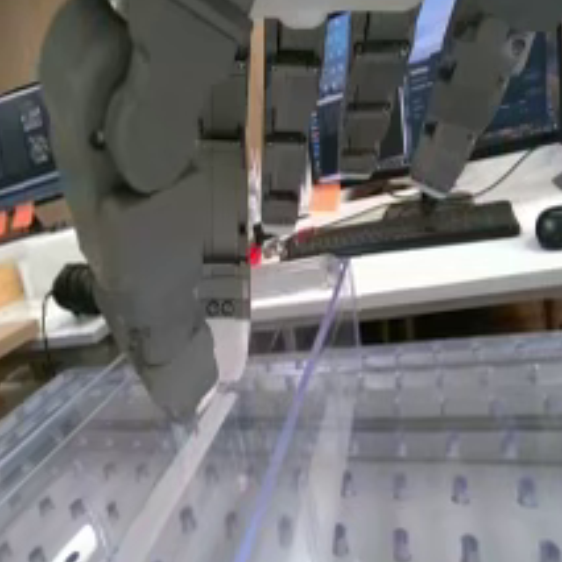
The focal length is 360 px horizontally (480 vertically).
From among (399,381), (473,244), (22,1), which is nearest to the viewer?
(399,381)

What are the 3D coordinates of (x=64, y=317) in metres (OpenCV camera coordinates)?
(-0.513, 0.066, 0.853)

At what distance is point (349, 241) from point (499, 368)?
1.810 feet

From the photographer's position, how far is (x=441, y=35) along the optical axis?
76.8 centimetres

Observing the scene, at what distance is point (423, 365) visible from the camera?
236mm

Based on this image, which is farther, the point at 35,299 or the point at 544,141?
the point at 35,299

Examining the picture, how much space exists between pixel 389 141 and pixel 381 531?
0.796m

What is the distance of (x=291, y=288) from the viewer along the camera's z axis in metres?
0.236

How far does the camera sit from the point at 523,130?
0.725m

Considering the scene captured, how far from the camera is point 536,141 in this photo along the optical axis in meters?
0.719

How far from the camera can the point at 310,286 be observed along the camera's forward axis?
0.233 meters

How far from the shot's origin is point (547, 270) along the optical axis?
46.3 cm

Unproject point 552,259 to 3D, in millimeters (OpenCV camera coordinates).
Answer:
(367, -21, 484)

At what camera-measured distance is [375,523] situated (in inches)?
5.92

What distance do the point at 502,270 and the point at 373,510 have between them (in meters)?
0.435

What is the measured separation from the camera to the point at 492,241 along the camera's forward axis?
599mm

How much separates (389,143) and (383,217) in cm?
13.1

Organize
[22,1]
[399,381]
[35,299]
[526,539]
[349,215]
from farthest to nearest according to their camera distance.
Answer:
[22,1]
[35,299]
[349,215]
[399,381]
[526,539]

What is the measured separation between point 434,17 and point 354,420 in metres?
0.803

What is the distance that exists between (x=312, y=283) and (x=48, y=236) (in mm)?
1162

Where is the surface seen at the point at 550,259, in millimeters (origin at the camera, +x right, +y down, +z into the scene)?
(365, -22, 485)

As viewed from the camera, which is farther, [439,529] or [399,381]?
[399,381]

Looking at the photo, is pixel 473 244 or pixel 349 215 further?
pixel 349 215
